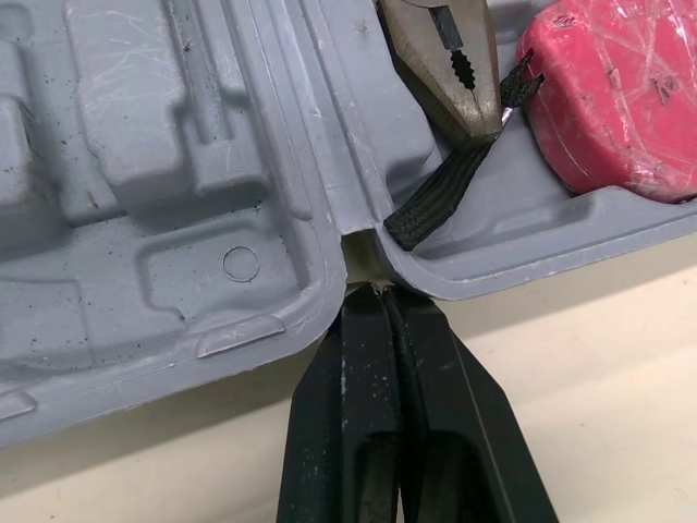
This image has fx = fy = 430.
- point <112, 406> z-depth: 2.8 inches
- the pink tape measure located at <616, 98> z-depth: 3.8 inches
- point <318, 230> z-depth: 3.2 inches
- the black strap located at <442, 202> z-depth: 3.5 inches
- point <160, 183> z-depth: 3.3 inches
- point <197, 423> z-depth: 3.5 inches
